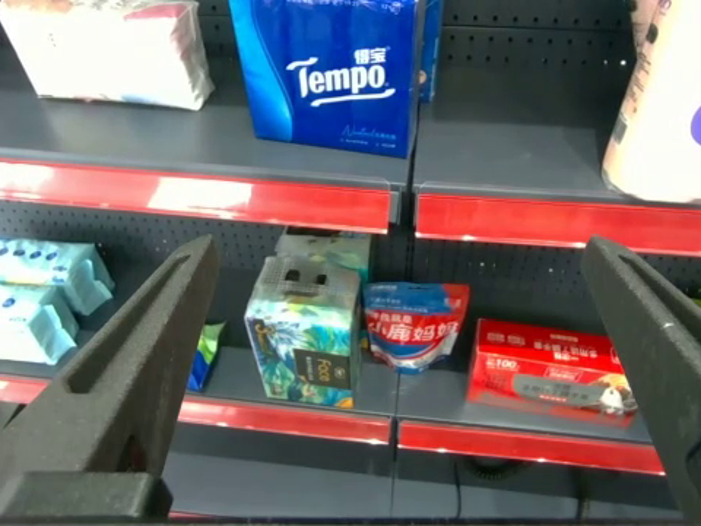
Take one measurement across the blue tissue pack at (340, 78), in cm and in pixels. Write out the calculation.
Actual span ≈ 16.0 cm
Edge pixels: (244, 78), (418, 78)
Span in the image = 418 - 244 = 174 px
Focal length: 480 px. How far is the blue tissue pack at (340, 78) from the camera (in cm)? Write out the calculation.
Distance = focal length * actual span / span in the image = 480 * 16.0 / 174 = 44.1 cm
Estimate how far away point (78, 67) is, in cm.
51.5
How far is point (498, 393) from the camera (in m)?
0.695
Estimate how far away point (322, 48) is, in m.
0.408
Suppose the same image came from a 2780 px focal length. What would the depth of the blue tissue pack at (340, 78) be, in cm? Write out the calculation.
Distance = focal length * actual span / span in the image = 2780 * 16.0 / 174 = 255.6 cm
